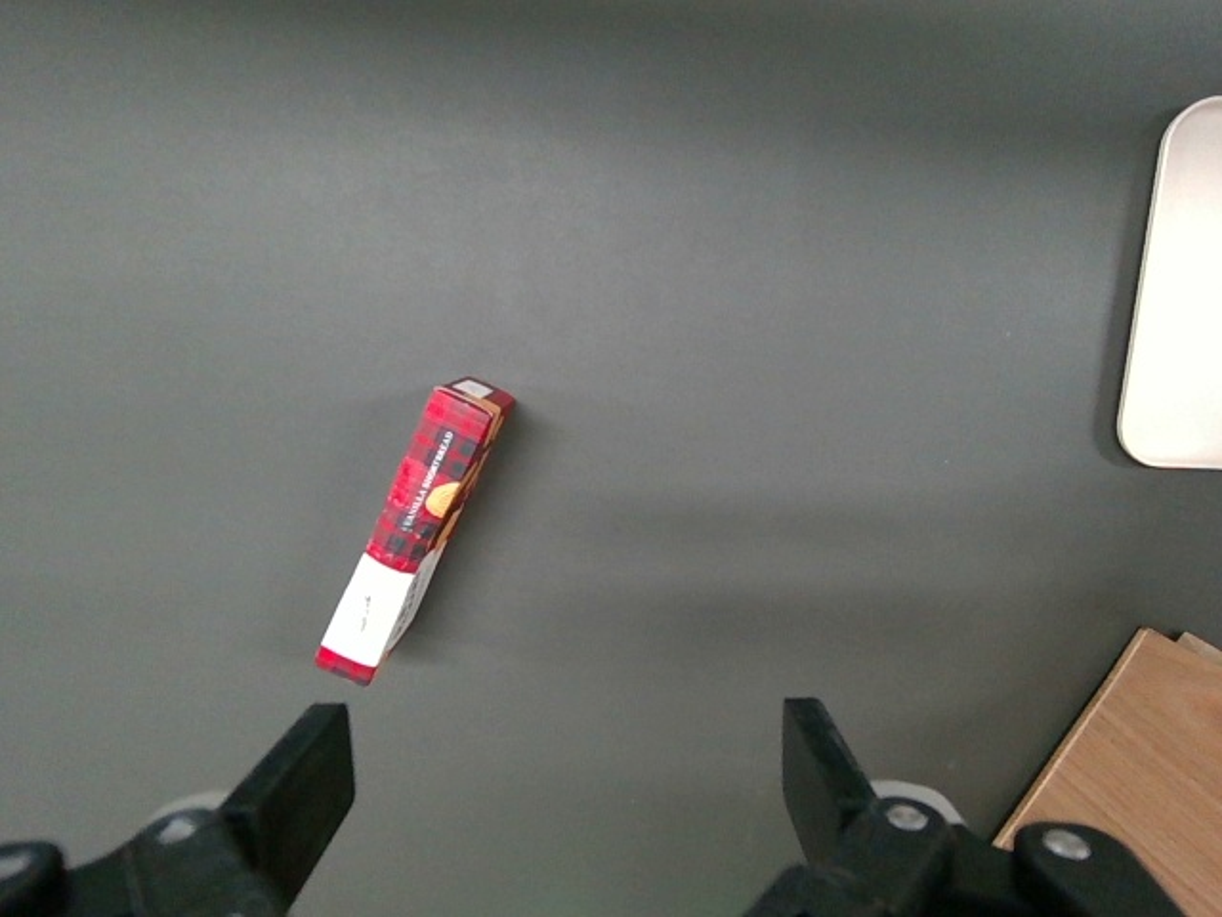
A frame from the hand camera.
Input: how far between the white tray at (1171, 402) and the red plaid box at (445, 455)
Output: About 54.6 centimeters
